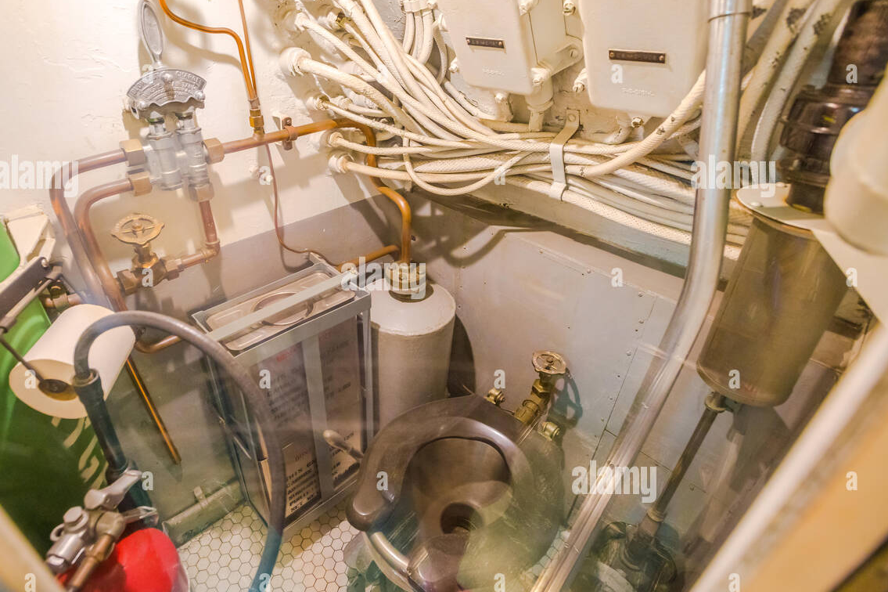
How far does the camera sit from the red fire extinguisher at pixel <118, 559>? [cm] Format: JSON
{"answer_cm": 72.8}
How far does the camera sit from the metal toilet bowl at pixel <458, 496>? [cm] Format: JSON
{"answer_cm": 109.7}
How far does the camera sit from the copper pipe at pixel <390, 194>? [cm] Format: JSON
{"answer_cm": 122.1}
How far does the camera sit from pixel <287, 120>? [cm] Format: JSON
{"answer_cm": 106.8}
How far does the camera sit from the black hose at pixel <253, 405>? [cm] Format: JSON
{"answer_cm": 72.6}
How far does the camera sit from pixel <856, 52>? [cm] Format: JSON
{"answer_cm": 56.2}
